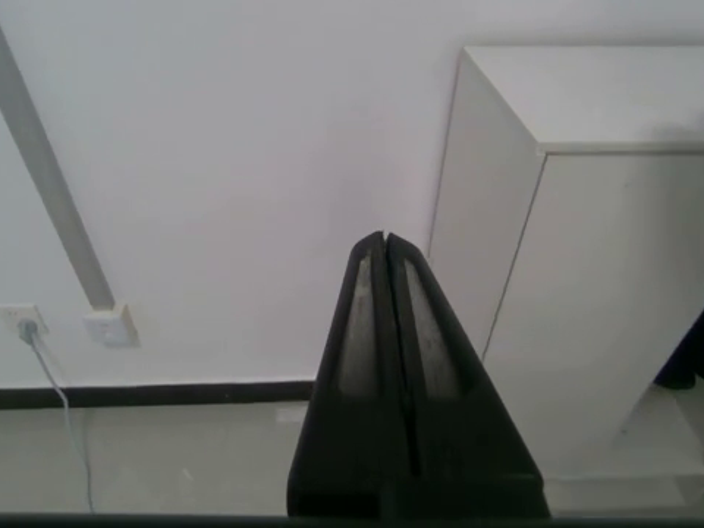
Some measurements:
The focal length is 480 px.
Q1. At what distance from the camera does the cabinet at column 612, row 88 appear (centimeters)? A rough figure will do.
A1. roughly 46 centimeters

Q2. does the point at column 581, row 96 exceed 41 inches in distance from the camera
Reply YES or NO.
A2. NO

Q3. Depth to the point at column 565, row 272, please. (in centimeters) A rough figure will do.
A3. roughly 45 centimeters

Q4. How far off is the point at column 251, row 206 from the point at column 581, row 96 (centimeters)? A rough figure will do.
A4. roughly 44 centimeters

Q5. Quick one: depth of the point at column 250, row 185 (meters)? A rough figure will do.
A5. roughly 0.66 meters

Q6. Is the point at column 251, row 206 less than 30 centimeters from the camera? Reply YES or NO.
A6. NO

